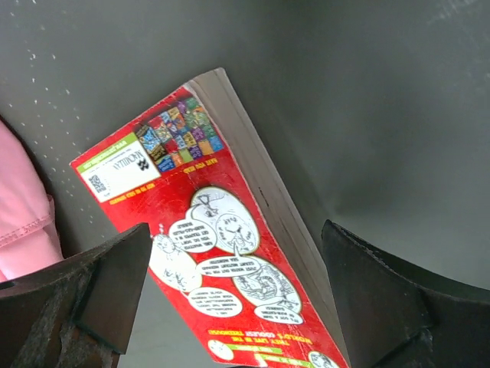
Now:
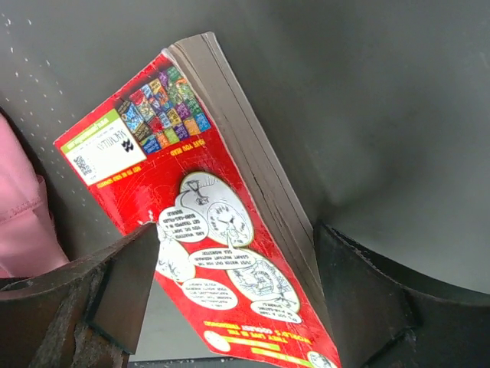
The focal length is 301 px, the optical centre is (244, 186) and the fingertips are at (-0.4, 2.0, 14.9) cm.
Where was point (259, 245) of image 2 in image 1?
[264, 251]
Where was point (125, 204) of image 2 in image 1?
[136, 219]
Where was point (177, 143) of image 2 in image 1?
[190, 162]
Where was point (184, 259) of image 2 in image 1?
[191, 269]
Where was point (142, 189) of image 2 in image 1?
[154, 204]
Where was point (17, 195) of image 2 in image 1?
[29, 214]
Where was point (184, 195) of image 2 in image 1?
[195, 209]
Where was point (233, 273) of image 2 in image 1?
[238, 279]
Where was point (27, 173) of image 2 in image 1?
[39, 193]
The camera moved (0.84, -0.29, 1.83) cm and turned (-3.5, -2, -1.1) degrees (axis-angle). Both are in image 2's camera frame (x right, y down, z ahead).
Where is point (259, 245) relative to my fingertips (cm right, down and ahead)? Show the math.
In image 1: (264, 251)
Lens distortion: small
Corrected for the turn = (264, 251) rotated by (3.5, 2, 1.1) degrees = (273, 233)
Shift in x = 273 - 259 = 14 px
Pixels from centre = 273 - 244 = 29 px
Depth = (focal length × move right - pixels from centre × move ahead) / shift = (301 × 0.84 - 29 × 1.83) / 14 = (252.84 - 53.07) / 14 = 199.77 / 14 = 14.3 cm
Right of the camera = (x - centre x) × depth / focal length = (259 - 244) × 14.3 / 301 = 0.7 cm
Down from the camera = (y - centre y) × depth / focal length = (245 - 186) × 14.3 / 301 = 2.8 cm
From the fingertips = (right, down, depth) - fingertips = (0.7, 2.8, 14.3) - (-0.4, 2.0, 14.9) = (1.1, 0.8, -0.6) cm
If I closed now, would that point be between the fingertips? yes
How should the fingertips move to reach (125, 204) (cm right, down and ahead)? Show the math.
In image 1: (136, 219)
Lens distortion: small
Corrected for the turn = (136, 219) rotated by (3.5, 2, 1.1) degrees = (148, 198)
Shift in x = 148 - 125 = 23 px
Pixels from centre = 148 - 244 = -96 px
Depth = (focal length × move right - pixels from centre × move ahead) / shift = (301 × 0.84 - (-96) × 1.83) / 23 = (252.84 - (-175.68)) / 23 = 428.52 / 23 = 18.6 cm
Right of the camera = (x - centre x) × depth / focal length = (125 - 244) × 18.6 / 301 = -7.4 cm
Down from the camera = (y - centre y) × depth / focal length = (204 - 186) × 18.6 / 301 = 1.1 cm
From the fingertips = (right, down, depth) - fingertips = (-7.4, 1.1, 18.6) - (-0.4, 2.0, 14.9) = (-7.0, -0.9, 3.7) cm
If I closed now, would that point be between the fingertips? no
